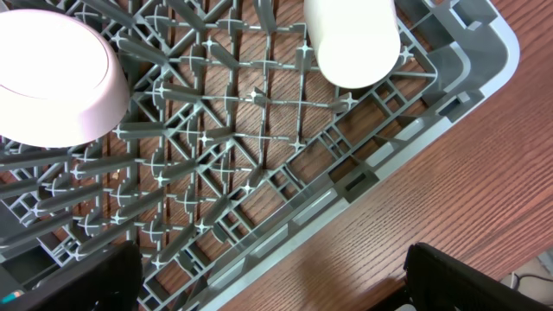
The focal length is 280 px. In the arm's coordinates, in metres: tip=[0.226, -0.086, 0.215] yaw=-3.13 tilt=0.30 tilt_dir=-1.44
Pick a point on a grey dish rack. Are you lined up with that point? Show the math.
Grey dish rack: pixel (465, 55)
Where the gripper would land: (282, 162)
Error right in the image ≈ 0.153 m
Error up in the image ≈ 0.100 m
Image right, in the arm's axes = (cos(yaw), sin(yaw)) = (cos(-3.13), sin(-3.13)) = (-1.000, -0.012)
Image up, in the arm's axes = (-sin(yaw), cos(yaw)) = (0.012, -1.000)
Move = error right × image right + error up × image up = 0.153 × (-1.000, -0.012) + 0.100 × (0.012, -1.000) = (-0.152, -0.102) m
New position = tip + move = (0.226, -0.086) + (-0.152, -0.102) = (0.074, -0.188) m
Distance to move = √((-0.152)² + (-0.102)²) = 0.183 m
Lined up (within 0.02 m)? 0.183 ≥ 0.02, so no
